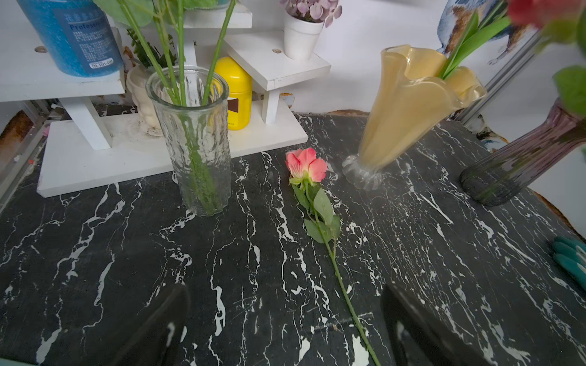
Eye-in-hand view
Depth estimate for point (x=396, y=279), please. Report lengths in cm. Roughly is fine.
33 centimetres
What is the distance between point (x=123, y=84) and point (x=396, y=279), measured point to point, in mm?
473 millimetres
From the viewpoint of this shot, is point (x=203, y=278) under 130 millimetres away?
no
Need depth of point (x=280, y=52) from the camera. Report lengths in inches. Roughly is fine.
15 inches
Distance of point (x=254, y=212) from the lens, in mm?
358 millimetres
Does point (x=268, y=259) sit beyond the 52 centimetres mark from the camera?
no
